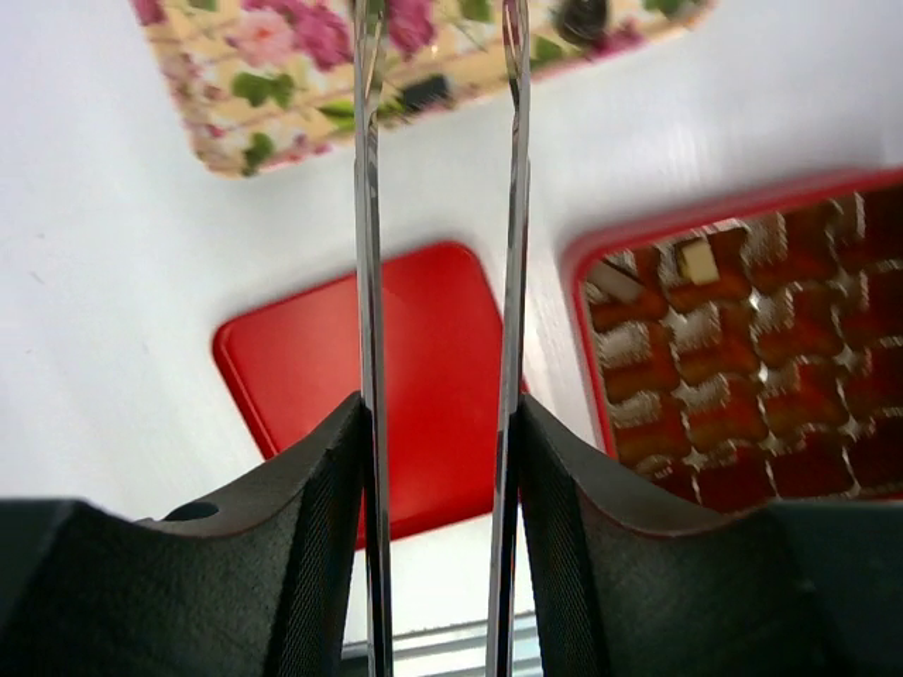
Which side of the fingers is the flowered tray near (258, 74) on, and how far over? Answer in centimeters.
Left 10.4 cm.

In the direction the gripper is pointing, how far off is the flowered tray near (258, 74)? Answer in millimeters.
About 234 mm.

